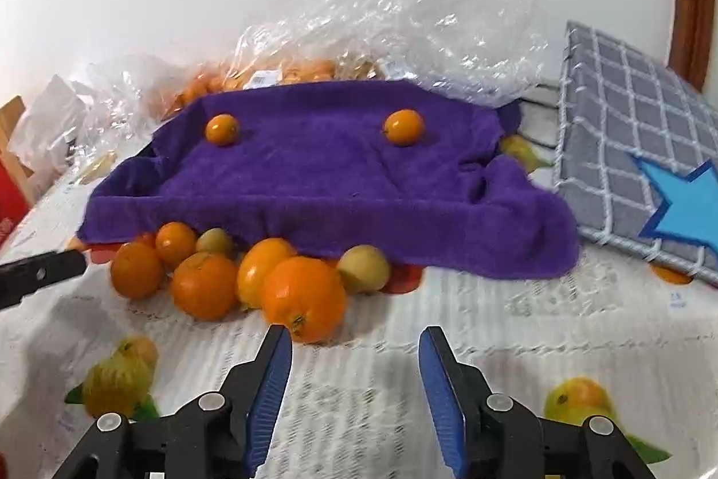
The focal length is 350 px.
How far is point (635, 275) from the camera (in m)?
0.17
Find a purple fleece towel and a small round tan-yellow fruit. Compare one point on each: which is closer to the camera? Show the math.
Purple fleece towel: pixel (312, 171), depth ≈ 28.5 cm
Small round tan-yellow fruit: pixel (363, 267), depth ≈ 18.5 cm
Comparison: 18.5 < 28.5
Closer: small round tan-yellow fruit
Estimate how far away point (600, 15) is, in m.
0.35
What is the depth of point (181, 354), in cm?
18.0
